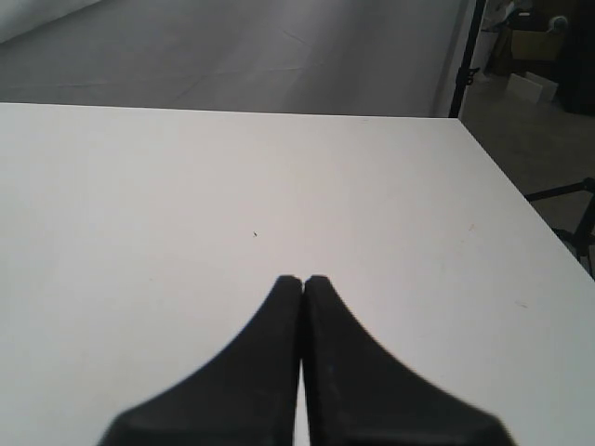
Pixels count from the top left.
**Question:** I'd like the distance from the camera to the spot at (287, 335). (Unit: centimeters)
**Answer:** 8.5

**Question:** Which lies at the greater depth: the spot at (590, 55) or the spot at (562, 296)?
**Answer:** spot at (590, 55)

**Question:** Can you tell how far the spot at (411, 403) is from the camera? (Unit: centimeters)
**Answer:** 6.1

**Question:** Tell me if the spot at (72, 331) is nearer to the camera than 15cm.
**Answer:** no

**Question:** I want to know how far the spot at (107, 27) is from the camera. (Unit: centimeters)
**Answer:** 108.9

